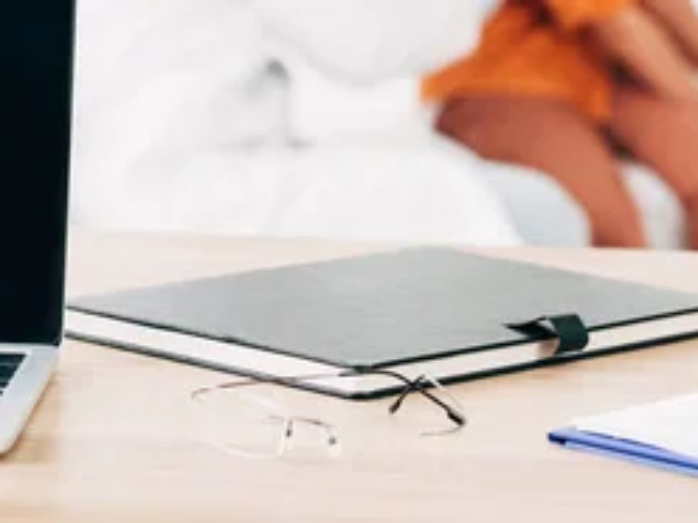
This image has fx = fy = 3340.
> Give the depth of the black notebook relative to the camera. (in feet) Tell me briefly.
Looking through the camera, the black notebook is about 5.4 ft away.
